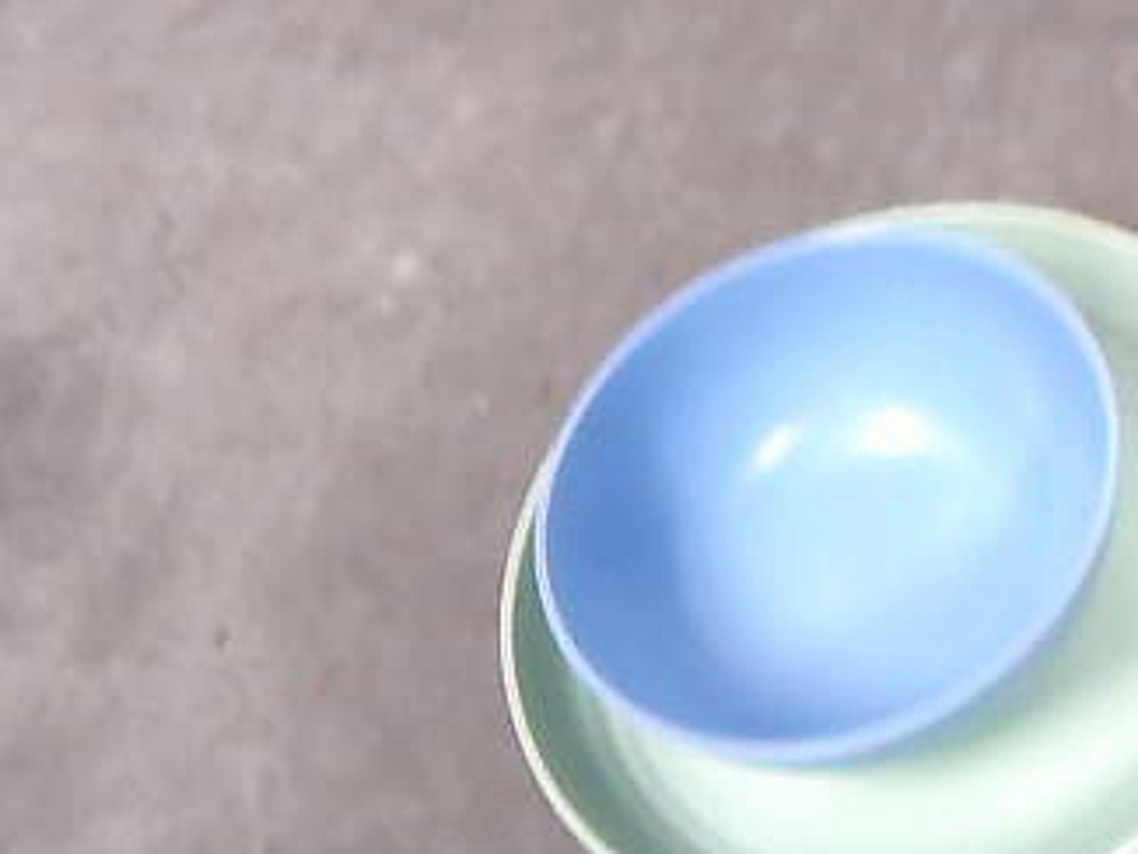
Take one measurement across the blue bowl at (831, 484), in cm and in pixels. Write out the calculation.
Actual size ≈ 13.7 cm
Edge pixels: (554, 631), (1099, 359)
Apparent size = √((1099 − 554)² + (631 − 359)²) = 609 px
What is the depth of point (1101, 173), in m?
0.43
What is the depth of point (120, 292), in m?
0.55
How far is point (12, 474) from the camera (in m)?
0.53
